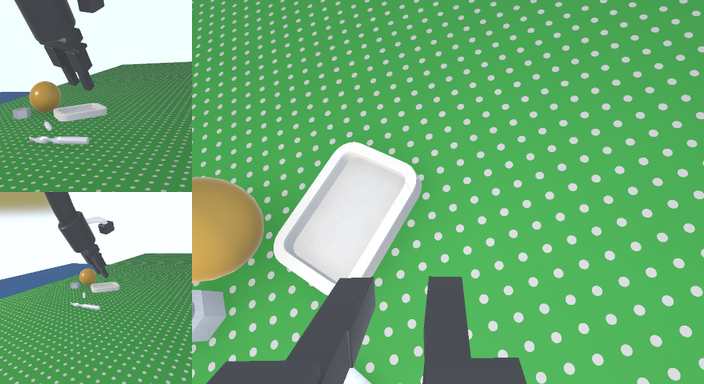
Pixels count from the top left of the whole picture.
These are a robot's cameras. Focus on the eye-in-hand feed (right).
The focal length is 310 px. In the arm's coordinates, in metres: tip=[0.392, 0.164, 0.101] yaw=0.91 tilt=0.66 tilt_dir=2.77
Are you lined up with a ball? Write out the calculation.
Ball: at (222, 228)
Going straight down, the gripper lands at: (442, 300)
Offset right in the image ≈ -0.125 m
Offset up in the image ≈ 0.041 m
Image right, in the arm's axes = (cos(yaw), sin(yaw)) = (cos(0.91), sin(0.91)) = (0.614, 0.790)
Image up, in the arm's axes = (-sin(yaw), cos(yaw)) = (-0.790, 0.614)
Move = offset right × image right + offset up × image up = -0.125 × (0.614, 0.790) + 0.041 × (-0.790, 0.614) = (-0.109, -0.074) m
Goal = tip + move = (0.392, 0.164) + (-0.109, -0.074) = (0.283, 0.090) m
Length of the move = √((-0.109)² + (-0.074)²) = 0.132 m
Lined up (within 0.02 m)? 0.132 ≥ 0.02, so no
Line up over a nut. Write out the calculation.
Nut: at (206, 313)
Going straight down, the gripper lands at: (442, 300)
Offset right in the image ≈ -0.156 m
Offset up in the image ≈ -0.006 m
Image right, in the arm's axes = (cos(yaw), sin(yaw)) = (cos(0.91), sin(0.91)) = (0.614, 0.790)
Image up, in the arm's axes = (-sin(yaw), cos(yaw)) = (-0.790, 0.614)
Move = offset right × image right + offset up × image up = -0.156 × (0.614, 0.790) + (-0.006) × (-0.790, 0.614) = (-0.091, -0.127) m
Goal = tip + move = (0.392, 0.164) + (-0.091, -0.127) = (0.301, 0.037) m
Length of the move = √((-0.091)² + (-0.127)²) = 0.156 m
Lined up to begin with (within 0.02 m)? 0.156 ≥ 0.02, so no
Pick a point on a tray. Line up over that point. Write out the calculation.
Tray: at (348, 217)
Going straight down, the gripper lands at: (442, 300)
Offset right in the image ≈ -0.069 m
Offset up in the image ≈ 0.058 m
Image right, in the arm's axes = (cos(yaw), sin(yaw)) = (cos(0.91), sin(0.91)) = (0.614, 0.790)
Image up, in the arm's axes = (-sin(yaw), cos(yaw)) = (-0.790, 0.614)
Move = offset right × image right + offset up × image up = -0.069 × (0.614, 0.790) + 0.058 × (-0.790, 0.614) = (-0.088, -0.019) m
Goal = tip + move = (0.392, 0.164) + (-0.088, -0.019) = (0.304, 0.145) m
Length of the move = √((-0.088)² + (-0.019)²) = 0.090 m
Lined up to begin with (within 0.02 m)? 0.090 ≥ 0.02, so no
